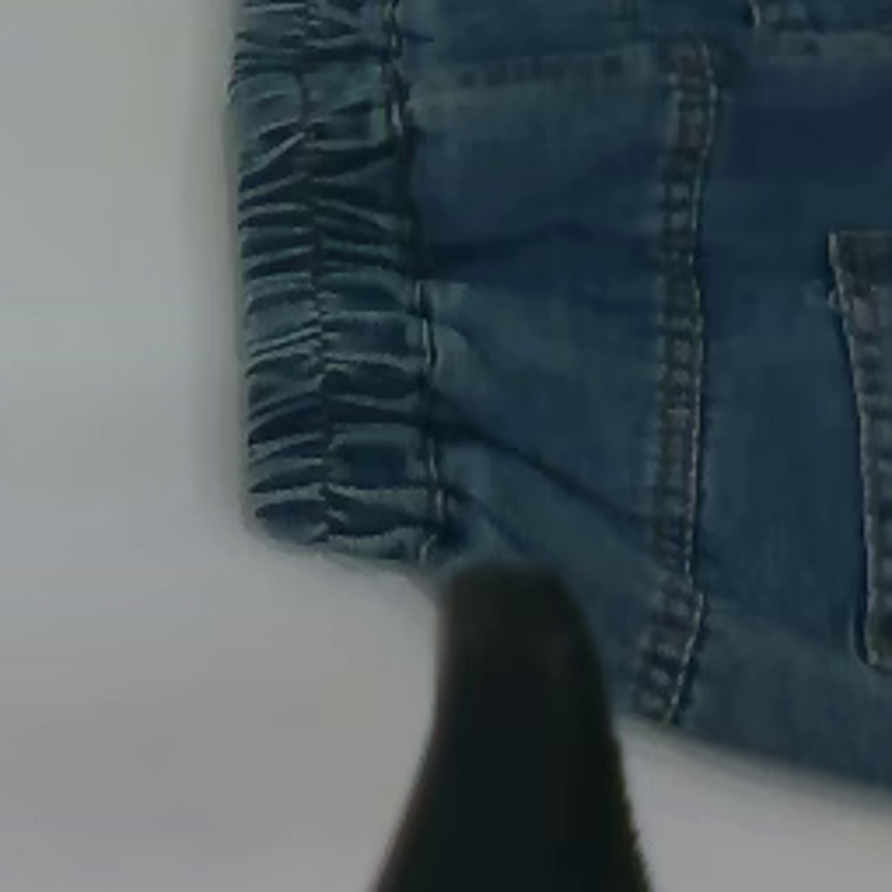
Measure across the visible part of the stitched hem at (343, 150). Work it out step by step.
True span ~ 4.3 cm
Endpoints: (237, 157), (408, 147)
Apparent span = sqrt((408 - 237)**2 + (157 - 147)**2) = 171 px
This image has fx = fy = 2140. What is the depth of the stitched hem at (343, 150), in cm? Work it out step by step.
Depth = focal length * true span / apparent span = 2140 * 4.3 / 171 = 53.8 cm
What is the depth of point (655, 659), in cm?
46.2
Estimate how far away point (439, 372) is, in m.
0.495
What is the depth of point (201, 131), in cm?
55.7
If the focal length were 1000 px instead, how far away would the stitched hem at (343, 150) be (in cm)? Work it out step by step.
Depth = focal length * true span / apparent span = 1000 * 4.3 / 171 = 25.1 cm
